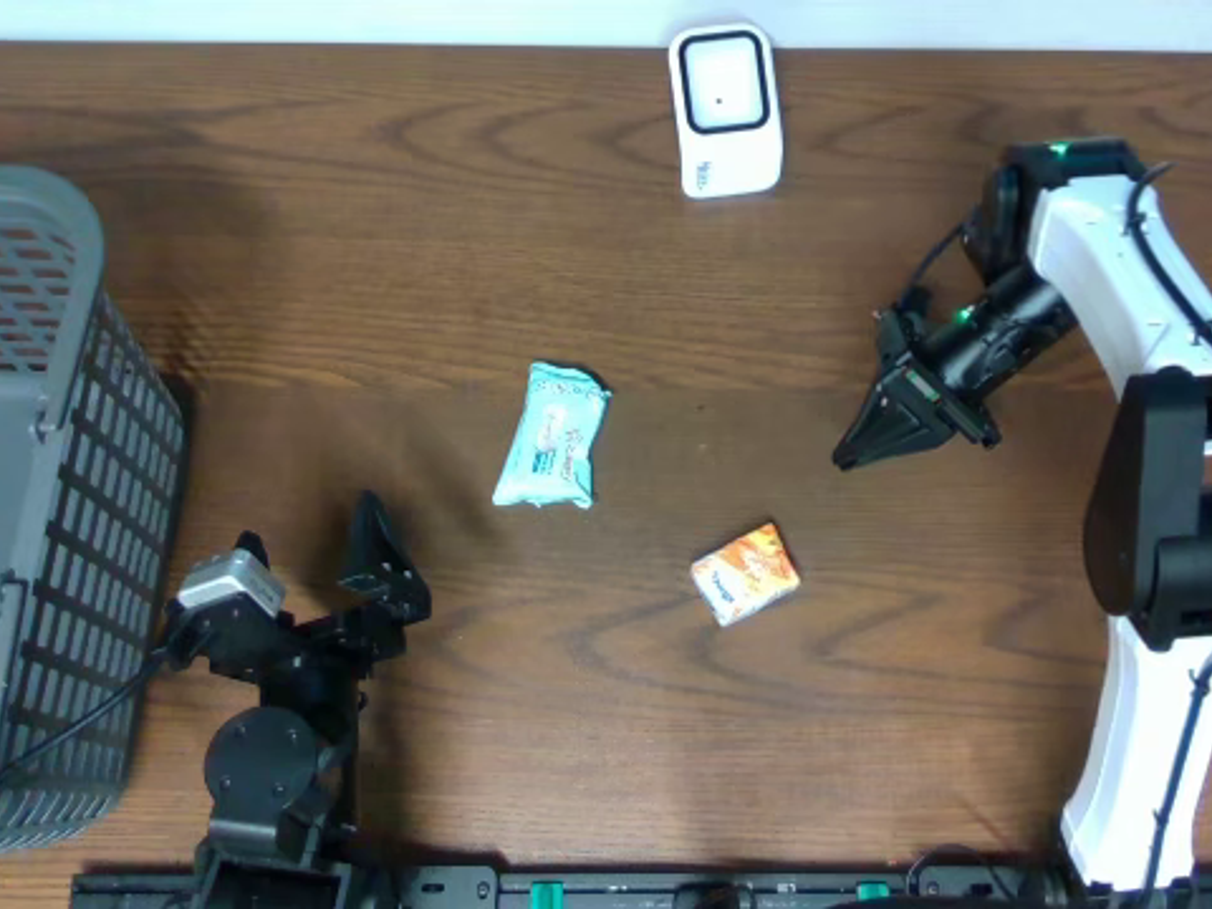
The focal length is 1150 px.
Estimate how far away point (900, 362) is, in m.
0.75
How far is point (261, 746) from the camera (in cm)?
58.6
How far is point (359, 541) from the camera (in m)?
0.69
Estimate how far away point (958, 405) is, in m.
0.77
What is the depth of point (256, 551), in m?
0.76
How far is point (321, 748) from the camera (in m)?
0.60
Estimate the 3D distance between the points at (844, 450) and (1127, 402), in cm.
29.1
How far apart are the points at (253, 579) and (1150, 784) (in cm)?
55.8
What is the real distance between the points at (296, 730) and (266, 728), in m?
0.02
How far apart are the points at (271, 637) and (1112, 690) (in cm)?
48.2
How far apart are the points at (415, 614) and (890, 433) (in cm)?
33.7
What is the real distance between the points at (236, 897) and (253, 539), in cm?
23.3
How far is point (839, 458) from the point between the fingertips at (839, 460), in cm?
0.9
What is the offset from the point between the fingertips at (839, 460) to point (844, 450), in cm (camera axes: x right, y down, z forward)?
0.2, -0.7, -1.0
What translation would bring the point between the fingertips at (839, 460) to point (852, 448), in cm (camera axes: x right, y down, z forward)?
0.6, -0.9, -1.9
